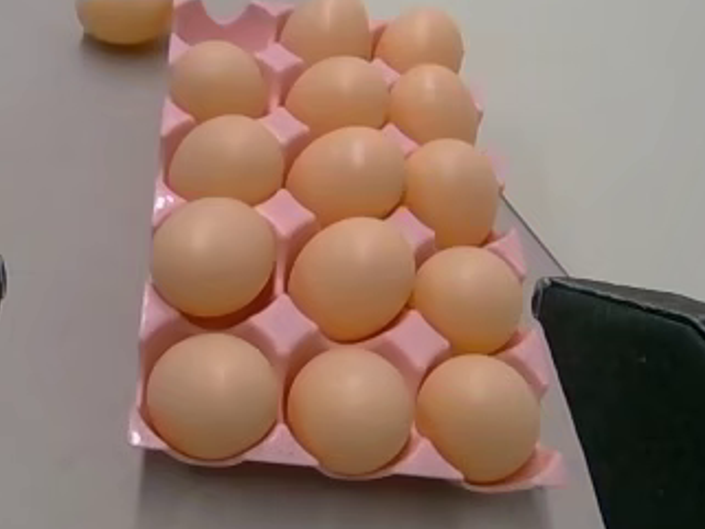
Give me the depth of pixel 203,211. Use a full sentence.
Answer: Along the camera's viewing axis, pixel 203,211 is 29 cm out.
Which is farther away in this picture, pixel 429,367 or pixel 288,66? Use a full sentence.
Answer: From the camera's viewpoint, the farther of pixel 429,367 and pixel 288,66 is pixel 288,66.
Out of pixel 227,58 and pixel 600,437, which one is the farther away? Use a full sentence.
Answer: For pixel 227,58 versus pixel 600,437, the deeper object is pixel 227,58.
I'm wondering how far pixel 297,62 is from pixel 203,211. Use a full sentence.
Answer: Measured point to point, pixel 203,211 and pixel 297,62 are 12 cm apart.
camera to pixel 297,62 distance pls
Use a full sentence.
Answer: The estimated depth of pixel 297,62 from the camera is 39 cm.
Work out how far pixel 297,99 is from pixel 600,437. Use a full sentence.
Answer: Measured point to point, pixel 297,99 and pixel 600,437 are 29 cm apart.
